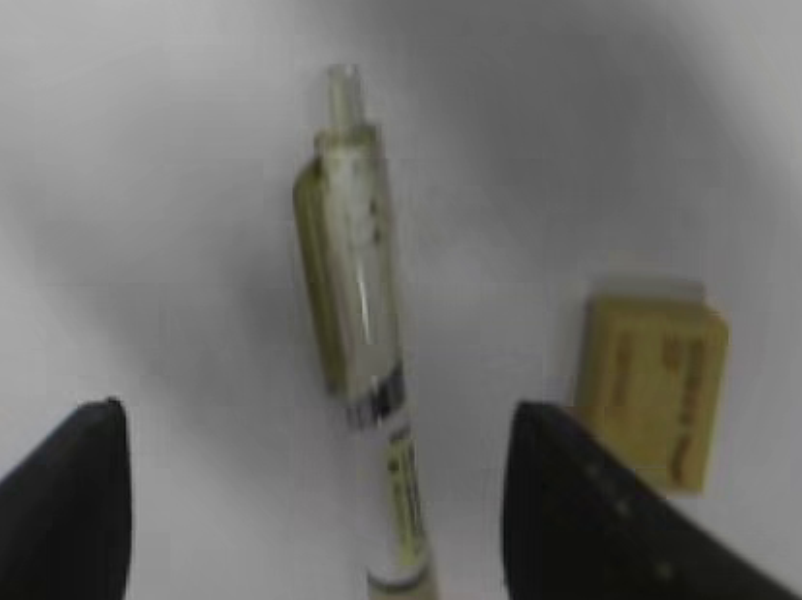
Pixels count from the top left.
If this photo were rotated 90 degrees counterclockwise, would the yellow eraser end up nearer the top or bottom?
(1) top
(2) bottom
1

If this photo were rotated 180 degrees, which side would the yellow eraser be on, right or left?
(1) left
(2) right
1

